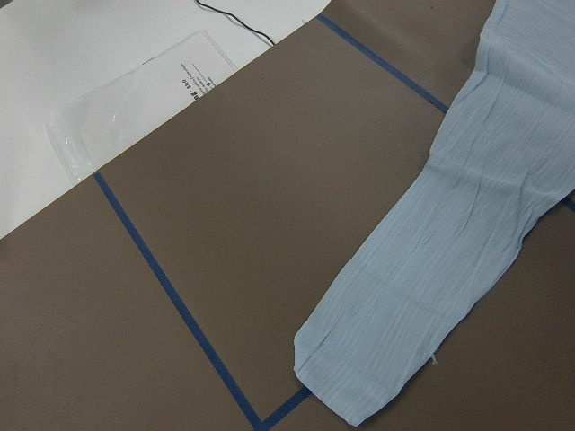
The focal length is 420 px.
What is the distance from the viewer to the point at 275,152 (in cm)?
54.3

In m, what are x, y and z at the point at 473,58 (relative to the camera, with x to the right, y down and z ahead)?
(0.245, -0.211, 0.553)

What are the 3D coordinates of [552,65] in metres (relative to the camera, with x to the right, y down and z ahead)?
(0.335, -0.194, 0.527)

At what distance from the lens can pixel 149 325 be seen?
1.553 feet

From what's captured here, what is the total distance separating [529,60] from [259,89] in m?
0.356

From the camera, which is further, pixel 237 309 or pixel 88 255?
pixel 88 255

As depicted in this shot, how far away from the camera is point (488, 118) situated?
510 mm

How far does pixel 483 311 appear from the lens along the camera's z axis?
0.422 meters

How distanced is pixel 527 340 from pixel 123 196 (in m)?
0.497

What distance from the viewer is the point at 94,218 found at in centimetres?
54.7

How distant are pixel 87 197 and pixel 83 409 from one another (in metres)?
0.267

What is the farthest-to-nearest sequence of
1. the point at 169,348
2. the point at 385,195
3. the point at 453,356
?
the point at 385,195 → the point at 169,348 → the point at 453,356

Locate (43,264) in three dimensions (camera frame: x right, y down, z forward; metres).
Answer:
(-0.310, 0.059, 0.530)

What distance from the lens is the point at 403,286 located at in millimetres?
442

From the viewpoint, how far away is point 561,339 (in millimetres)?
398

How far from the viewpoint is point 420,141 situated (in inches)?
20.24

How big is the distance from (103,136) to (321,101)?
409 mm

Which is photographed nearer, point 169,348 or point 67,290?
point 169,348

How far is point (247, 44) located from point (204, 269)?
0.481 metres

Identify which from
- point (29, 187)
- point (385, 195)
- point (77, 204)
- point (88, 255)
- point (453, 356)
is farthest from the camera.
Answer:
point (29, 187)

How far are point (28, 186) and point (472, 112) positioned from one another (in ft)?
2.327

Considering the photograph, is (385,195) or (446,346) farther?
(385,195)

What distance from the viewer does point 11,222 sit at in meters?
0.690
